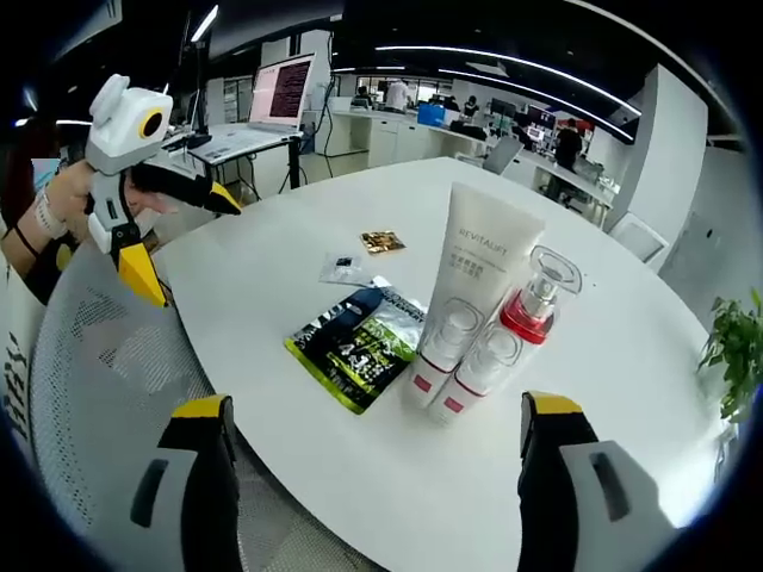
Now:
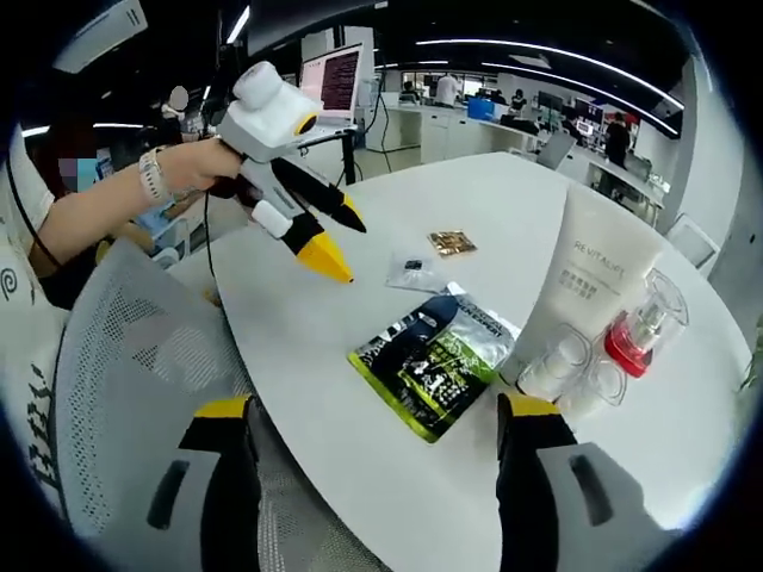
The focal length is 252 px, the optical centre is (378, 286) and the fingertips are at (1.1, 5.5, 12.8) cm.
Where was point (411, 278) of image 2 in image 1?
[341, 273]
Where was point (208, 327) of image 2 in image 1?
[161, 327]
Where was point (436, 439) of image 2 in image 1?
[363, 410]
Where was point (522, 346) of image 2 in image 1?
[427, 323]
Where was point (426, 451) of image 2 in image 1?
[354, 422]
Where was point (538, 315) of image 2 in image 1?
[435, 295]
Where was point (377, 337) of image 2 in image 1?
[309, 325]
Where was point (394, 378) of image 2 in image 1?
[323, 359]
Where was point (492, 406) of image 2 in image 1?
[414, 380]
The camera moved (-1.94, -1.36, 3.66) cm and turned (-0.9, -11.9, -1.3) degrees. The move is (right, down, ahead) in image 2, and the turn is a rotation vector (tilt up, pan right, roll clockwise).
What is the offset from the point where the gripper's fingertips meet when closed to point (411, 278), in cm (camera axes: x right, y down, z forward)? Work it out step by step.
Match in image 1: (341, 273)
Lens distortion: small
Corrected for the turn = (341, 273) rotated by (0.9, 11.9, 1.3) degrees = (394, 269)
Parallax in x = 394 − 411 = -17 px
Pixels from centre = 394 − 378 = 16 px
Depth = (focal length × move right − pixels from centre × move ahead) ÷ parallax = (252 × (-1.94) − 16 × 3.66) ÷ (-17) = (-488.88 − 58.56) ÷ (-17) = -547.44 ÷ (-17) = 32.2 cm
Right of the camera = (x − centre x) × depth ÷ focal length = (411 − 378) × 32.2 ÷ 252 = 4.2 cm
Down from the camera = (y − centre y) × depth ÷ focal length = (278 − 286) × 32.2 ÷ 252 = -1.0 cm
Offset = (right, down, depth) − fingertips = (4.2, -1.0, 32.2) − (1.1, 5.5, 12.8) = (3.1, -6.5, 19.4) cm
Would closing now pinch that exact spot? no
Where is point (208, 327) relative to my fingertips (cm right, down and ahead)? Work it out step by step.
Match in image 1: (161, 327)
Lens distortion: too large to triangulate
Estimated depth ≈ 25.6 cm
Right of the camera ≈ -20.9 cm
Down from the camera ≈ 4.9 cm
Offset = (right, down, depth) − fingertips = (-20.9, 4.9, 25.6) − (1.1, 5.5, 12.8) = (-22.0, -0.6, 12.8) cm
Would closing now pinch that exact spot? no
